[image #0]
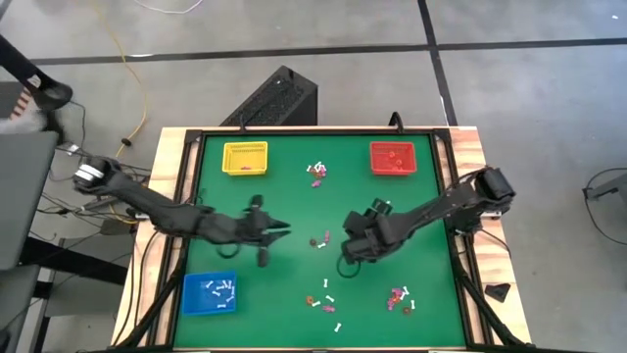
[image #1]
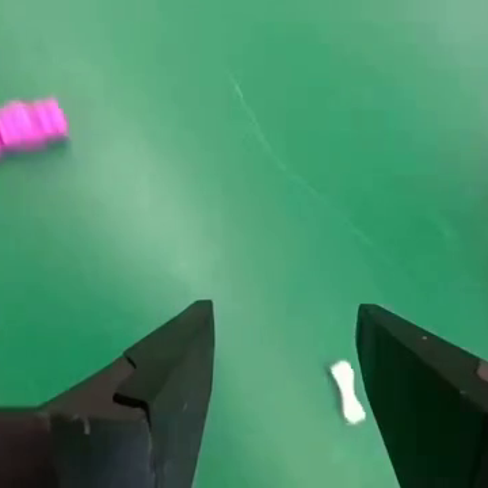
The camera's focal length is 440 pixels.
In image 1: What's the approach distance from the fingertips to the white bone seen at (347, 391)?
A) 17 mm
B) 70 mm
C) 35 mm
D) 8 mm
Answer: B
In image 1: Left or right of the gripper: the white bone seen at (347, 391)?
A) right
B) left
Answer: A
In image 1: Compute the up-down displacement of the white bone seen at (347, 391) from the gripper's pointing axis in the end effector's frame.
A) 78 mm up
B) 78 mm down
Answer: B
